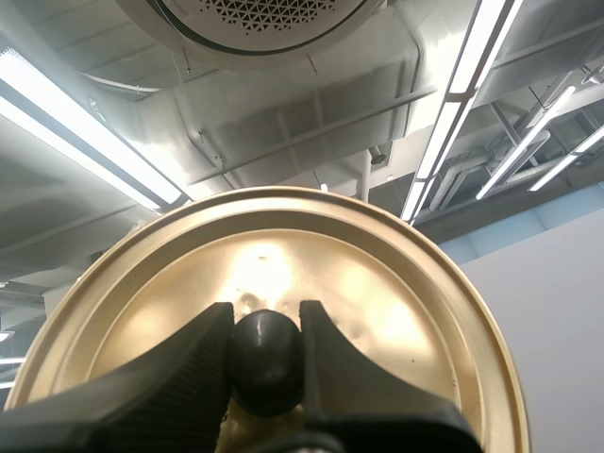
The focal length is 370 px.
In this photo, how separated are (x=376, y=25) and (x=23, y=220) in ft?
8.419

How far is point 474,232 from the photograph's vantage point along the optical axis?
514.3 cm

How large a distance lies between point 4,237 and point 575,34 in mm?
3948

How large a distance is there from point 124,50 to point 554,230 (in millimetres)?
2513

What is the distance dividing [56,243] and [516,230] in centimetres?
531.8

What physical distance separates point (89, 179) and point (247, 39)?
148.4 centimetres

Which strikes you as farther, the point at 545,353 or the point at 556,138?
the point at 556,138

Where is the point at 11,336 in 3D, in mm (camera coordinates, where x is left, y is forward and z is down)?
(3638, 4454, 1364)

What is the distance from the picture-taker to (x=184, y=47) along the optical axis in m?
1.355

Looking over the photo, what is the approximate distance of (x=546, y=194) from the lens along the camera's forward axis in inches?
197.26

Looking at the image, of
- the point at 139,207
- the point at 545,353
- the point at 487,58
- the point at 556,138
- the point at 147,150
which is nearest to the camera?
the point at 545,353

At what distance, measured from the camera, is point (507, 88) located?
2534 millimetres

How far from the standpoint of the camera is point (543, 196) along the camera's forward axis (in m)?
5.015

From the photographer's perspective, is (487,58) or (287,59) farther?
(487,58)

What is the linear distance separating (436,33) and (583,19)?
35.86 inches

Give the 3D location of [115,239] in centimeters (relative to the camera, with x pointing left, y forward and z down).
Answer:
(159.7, 301.8, 11.5)

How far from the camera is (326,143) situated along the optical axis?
253.1cm

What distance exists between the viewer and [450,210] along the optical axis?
5.230 m

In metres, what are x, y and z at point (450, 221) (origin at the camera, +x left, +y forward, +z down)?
(-2.008, 5.185, -0.057)

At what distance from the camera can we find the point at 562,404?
0.491m

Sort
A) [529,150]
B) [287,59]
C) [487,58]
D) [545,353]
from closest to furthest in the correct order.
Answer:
[545,353]
[287,59]
[487,58]
[529,150]

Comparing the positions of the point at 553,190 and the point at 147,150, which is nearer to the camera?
the point at 147,150

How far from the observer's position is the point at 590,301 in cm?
52.0
